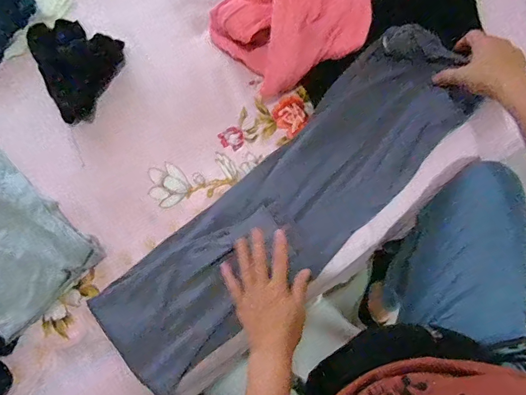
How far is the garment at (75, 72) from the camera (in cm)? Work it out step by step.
Opposite edges: (73, 21), (73, 125)
Physical size ≈ 18.6 cm
Apparent size = 125 − 21 = 104 px
Focal length ≈ 370 px
Depth = focal length × physical size / apparent size = 370 × 18.6 / 104 = 66.2 cm
